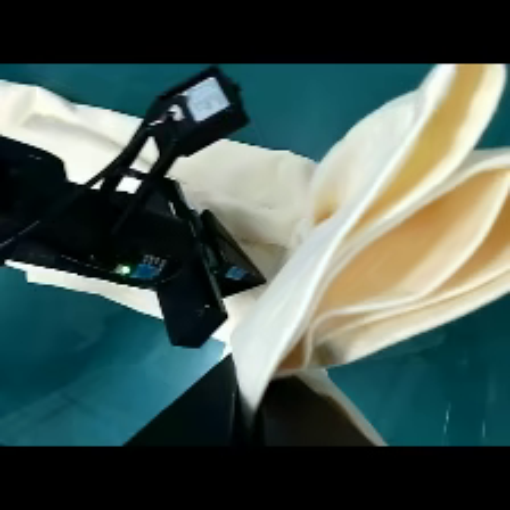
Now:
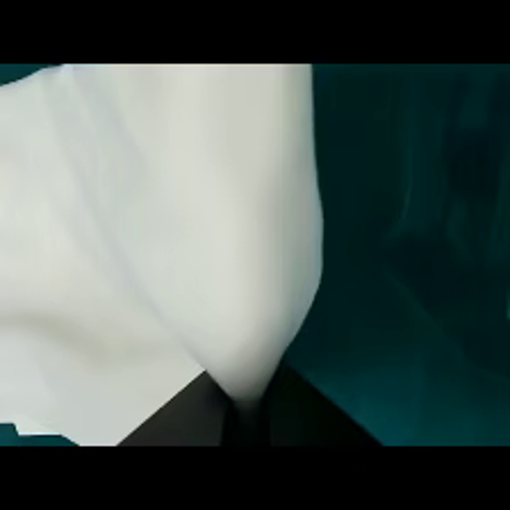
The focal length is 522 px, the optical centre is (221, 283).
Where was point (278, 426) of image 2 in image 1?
on the gripper
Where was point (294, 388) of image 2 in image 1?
on the gripper
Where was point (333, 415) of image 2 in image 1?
on the gripper
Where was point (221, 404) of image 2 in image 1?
on the gripper
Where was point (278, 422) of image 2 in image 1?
on the gripper
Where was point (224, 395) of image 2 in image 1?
on the gripper
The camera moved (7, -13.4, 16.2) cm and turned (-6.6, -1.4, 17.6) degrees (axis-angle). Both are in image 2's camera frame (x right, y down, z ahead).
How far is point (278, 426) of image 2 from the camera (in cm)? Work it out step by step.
In image 1: it moves with the camera, so can't triangulate
Depth: about 11.4 cm
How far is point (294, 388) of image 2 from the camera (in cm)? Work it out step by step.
In image 1: it moves with the camera, so can't triangulate
Depth: about 13.3 cm
